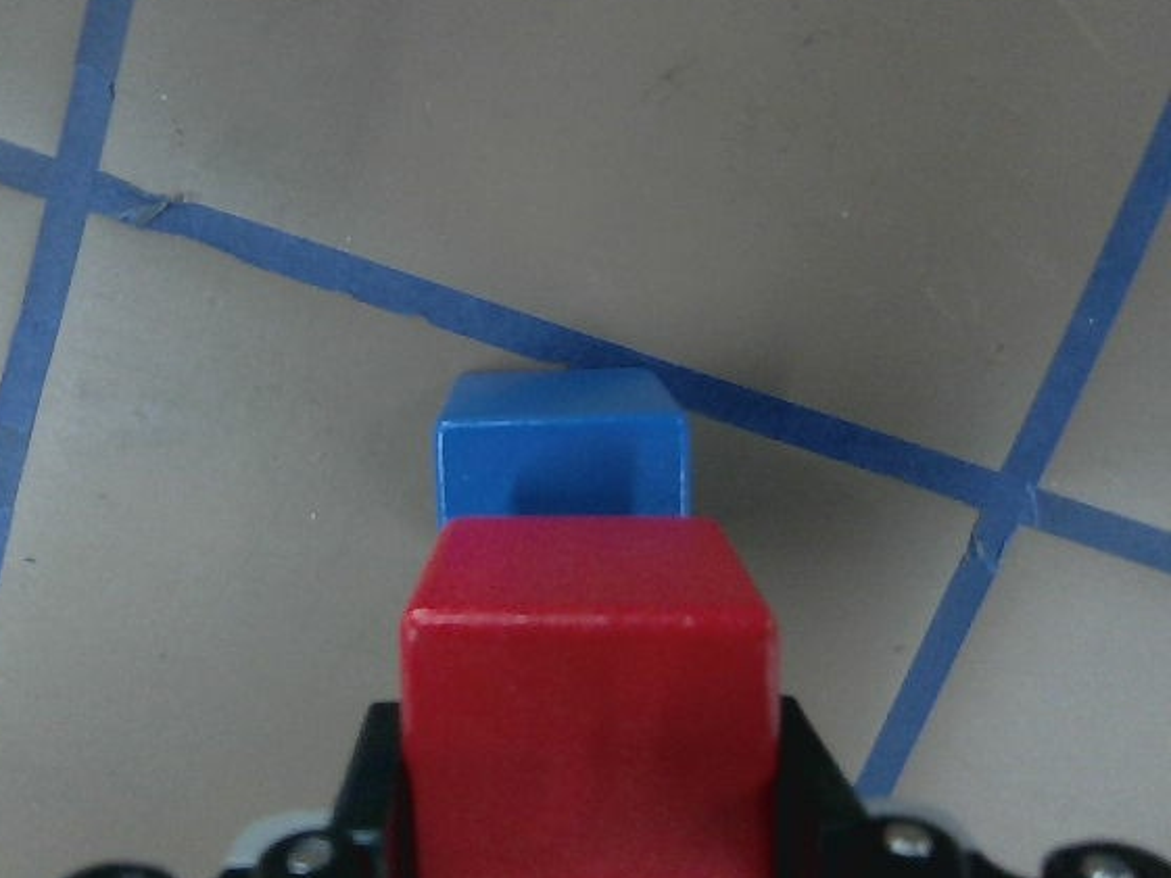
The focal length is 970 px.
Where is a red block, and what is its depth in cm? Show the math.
Position in the image: (589, 657)
Edges: (403, 710), (777, 710)
Size in the image = 777 − 403 = 374 px
Actual size ≈ 5.0 cm
Depth = focal length × actual size / size in the image = 970 × 5.0 / 374 = 13.0 cm
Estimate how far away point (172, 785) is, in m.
0.260
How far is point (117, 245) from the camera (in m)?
0.230
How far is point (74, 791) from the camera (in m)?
0.261
